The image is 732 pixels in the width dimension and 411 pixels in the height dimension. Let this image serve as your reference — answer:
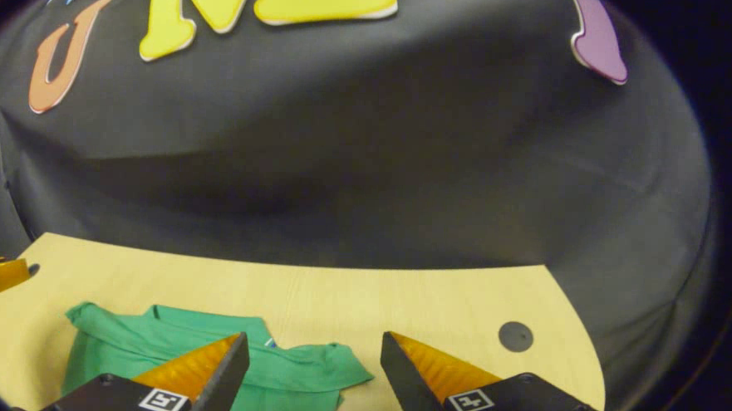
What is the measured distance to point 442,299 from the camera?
0.31 meters

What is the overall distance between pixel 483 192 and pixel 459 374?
0.28 meters

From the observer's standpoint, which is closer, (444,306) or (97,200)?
(444,306)

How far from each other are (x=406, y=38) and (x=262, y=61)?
0.16 m

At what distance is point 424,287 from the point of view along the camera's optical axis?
1.080 ft

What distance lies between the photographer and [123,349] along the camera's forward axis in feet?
0.50

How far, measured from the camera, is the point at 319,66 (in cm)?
24.3

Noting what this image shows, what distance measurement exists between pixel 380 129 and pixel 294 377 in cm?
30.3

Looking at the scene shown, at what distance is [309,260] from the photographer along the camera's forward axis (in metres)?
0.40

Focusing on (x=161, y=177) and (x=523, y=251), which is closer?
(x=161, y=177)

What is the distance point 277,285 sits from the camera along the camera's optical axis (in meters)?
0.31

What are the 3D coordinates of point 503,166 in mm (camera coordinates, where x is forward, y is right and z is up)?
(304, 177, 58)

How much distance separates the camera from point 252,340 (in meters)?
0.22

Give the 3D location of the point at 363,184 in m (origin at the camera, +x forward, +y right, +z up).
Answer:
(0.329, -0.003, 0.029)

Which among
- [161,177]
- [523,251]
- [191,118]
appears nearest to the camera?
[191,118]

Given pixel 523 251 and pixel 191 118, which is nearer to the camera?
pixel 191 118

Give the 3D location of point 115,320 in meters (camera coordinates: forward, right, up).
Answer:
(0.183, -0.301, -0.158)

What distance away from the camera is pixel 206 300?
0.856ft

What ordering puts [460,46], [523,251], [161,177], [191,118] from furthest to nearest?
[523,251] → [161,177] → [191,118] → [460,46]

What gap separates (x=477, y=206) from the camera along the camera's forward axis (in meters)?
0.34

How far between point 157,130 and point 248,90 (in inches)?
6.26

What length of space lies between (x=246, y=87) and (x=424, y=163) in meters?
0.23

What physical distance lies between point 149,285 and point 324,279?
252 millimetres
